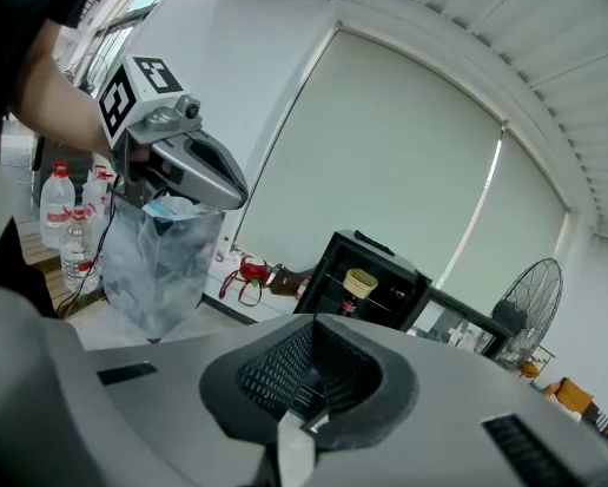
In this photo, of the point at <186, 236> and the point at <475, 255>, the more distant one is the point at <475, 255>.
The camera sees the point at <200, 291> at a depth of 1297 mm.
The camera is separated from the point at <312, 116> by 1166 mm.
The depth at the point at <309, 193> is 1305 mm.
In this image, the depth of the point at <388, 131> is roughly 1119 mm.
The camera's distance to the point at <382, 106> comes out to 1079 mm.
The point at <388, 131> and the point at <382, 106> are 214 mm apart.
